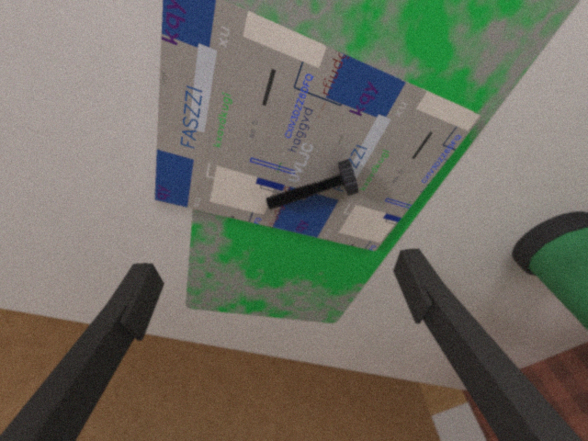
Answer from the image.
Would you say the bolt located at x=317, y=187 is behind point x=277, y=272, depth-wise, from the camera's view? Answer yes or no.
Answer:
no
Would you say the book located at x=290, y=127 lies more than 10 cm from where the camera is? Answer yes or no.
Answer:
yes
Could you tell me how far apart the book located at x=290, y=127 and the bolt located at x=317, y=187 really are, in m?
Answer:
0.051 m
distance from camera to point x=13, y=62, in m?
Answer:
0.171 m
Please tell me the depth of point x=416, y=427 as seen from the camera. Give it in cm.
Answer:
69.1 cm
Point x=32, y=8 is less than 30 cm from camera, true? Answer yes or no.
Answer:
yes
